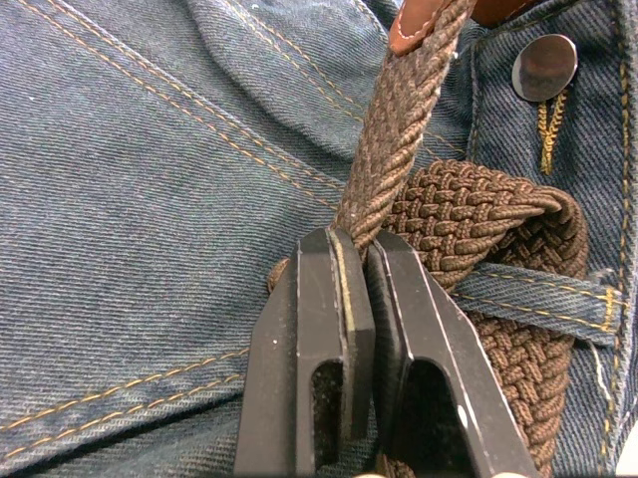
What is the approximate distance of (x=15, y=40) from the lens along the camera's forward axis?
10.8 centimetres

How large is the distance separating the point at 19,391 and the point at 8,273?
0.084 ft

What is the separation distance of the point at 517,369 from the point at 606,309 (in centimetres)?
2.3

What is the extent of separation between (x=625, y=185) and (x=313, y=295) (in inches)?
3.06

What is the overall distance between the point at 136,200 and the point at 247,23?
2.73 inches

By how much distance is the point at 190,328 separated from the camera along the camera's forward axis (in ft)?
0.299

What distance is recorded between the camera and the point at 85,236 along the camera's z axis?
93mm

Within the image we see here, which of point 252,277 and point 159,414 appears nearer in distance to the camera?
point 159,414

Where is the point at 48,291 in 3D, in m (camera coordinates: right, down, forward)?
(-0.060, 0.012, 0.085)

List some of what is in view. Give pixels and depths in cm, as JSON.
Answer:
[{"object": "metal button", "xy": [544, 66], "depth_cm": 10.4}]

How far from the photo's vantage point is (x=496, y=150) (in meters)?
0.112

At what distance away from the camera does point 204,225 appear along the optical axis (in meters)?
0.102

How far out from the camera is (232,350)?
9.2cm

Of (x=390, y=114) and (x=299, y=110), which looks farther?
(x=299, y=110)

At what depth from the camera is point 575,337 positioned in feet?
0.274

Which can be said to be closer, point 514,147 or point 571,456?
point 571,456

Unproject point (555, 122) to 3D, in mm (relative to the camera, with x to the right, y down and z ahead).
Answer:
(63, -30, 101)

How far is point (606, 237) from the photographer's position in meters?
0.088
